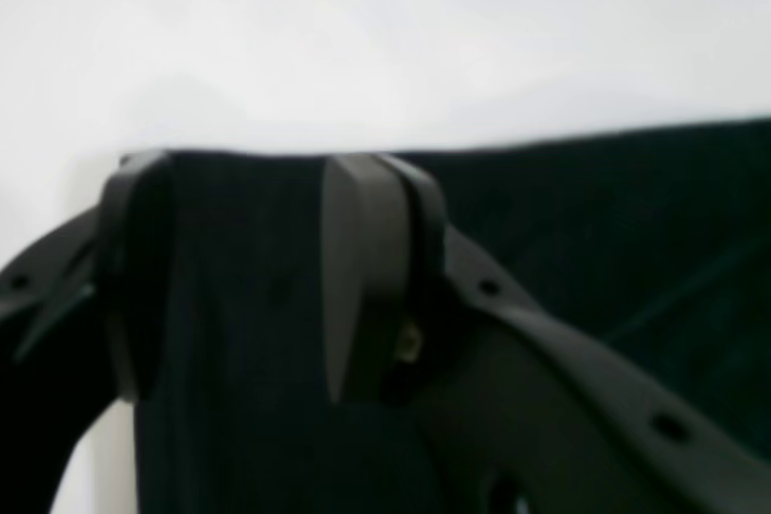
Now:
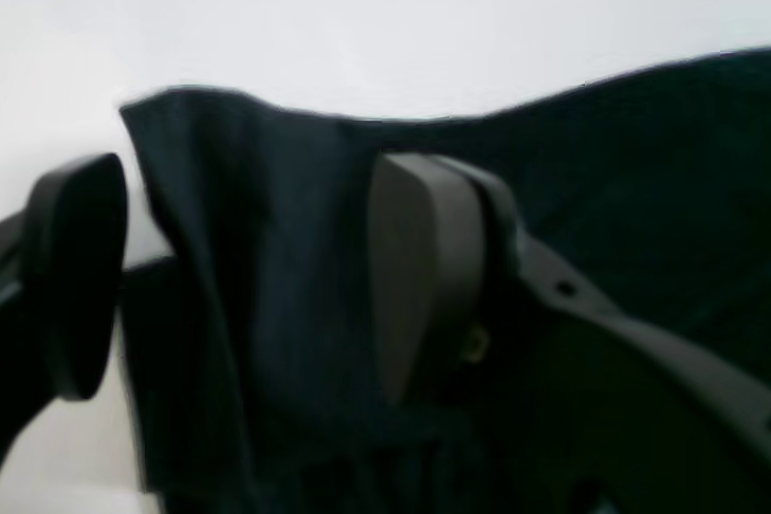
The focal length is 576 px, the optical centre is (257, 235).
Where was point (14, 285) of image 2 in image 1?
on the gripper
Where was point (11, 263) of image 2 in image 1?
on the gripper
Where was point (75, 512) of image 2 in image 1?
out of view
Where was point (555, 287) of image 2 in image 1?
on the gripper
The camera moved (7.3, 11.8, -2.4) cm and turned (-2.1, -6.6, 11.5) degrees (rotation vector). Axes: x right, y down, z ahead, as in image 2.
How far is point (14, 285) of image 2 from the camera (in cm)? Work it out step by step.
In image 1: it moves with the camera, so can't triangulate
Estimated depth ≈ 8.3 cm
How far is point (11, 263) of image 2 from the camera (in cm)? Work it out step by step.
In image 1: it moves with the camera, so can't triangulate
Estimated depth ≈ 8.7 cm
